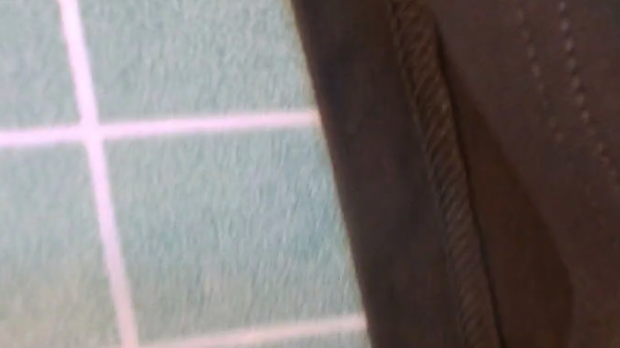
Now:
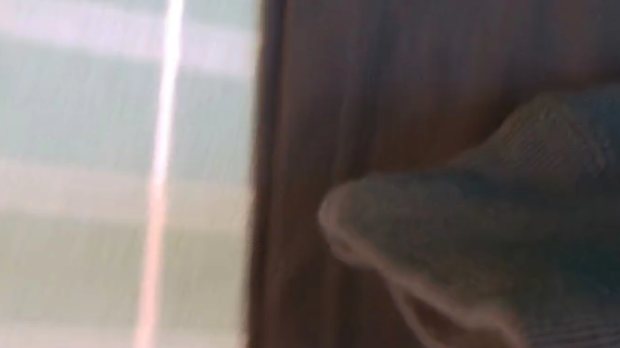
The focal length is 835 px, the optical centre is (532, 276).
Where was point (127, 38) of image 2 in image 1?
out of view
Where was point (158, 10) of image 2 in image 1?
out of view
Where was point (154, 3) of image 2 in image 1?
out of view
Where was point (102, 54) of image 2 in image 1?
out of view
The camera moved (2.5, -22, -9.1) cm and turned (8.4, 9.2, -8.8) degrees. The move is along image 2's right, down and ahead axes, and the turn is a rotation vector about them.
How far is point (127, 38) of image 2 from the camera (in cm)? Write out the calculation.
In image 1: out of view, so can't triangulate
Estimated depth ~ 18.3 cm
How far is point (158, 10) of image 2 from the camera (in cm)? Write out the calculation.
In image 1: out of view, so can't triangulate
Estimated depth ~ 18.5 cm
